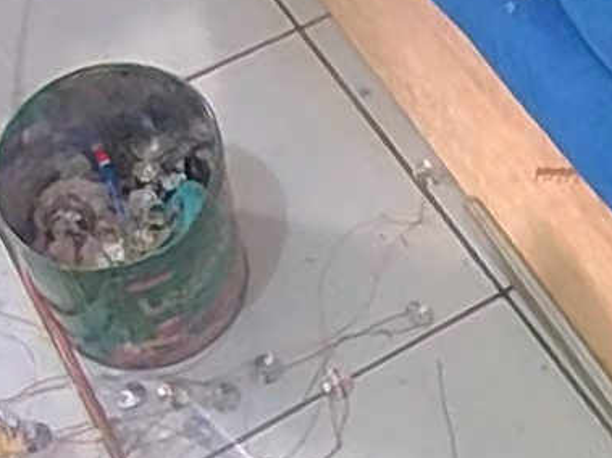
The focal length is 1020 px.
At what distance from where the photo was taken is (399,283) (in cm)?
74.5

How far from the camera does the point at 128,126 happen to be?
2.429ft

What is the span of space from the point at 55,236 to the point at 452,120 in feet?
0.955

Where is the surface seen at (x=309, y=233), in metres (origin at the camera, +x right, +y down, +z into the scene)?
(0.002, 0.003, 0.764)

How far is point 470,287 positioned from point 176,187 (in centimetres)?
22.6

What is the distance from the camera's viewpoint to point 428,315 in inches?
28.84

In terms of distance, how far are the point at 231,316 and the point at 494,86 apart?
24.1 centimetres

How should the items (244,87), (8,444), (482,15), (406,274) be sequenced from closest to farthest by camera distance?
1. (482,15)
2. (8,444)
3. (406,274)
4. (244,87)

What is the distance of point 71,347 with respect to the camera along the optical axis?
2.241 feet

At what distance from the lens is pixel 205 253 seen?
62.7 centimetres

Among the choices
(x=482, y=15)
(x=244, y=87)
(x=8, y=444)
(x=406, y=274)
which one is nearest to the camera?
(x=482, y=15)

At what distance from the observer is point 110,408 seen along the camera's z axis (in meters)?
0.690

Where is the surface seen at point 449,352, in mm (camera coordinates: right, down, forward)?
(102, 88, 719)

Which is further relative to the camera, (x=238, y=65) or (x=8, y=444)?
(x=238, y=65)

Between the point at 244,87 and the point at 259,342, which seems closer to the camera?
the point at 259,342

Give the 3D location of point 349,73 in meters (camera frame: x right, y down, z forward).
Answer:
(0.036, -0.129, 0.844)

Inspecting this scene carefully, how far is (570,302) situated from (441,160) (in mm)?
168

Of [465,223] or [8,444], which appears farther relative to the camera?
[465,223]

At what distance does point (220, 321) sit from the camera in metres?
0.708

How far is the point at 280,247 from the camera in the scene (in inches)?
29.70

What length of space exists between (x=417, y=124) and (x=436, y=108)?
0.188 feet

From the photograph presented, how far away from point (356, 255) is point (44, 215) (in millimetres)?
228

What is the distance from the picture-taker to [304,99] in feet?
2.711
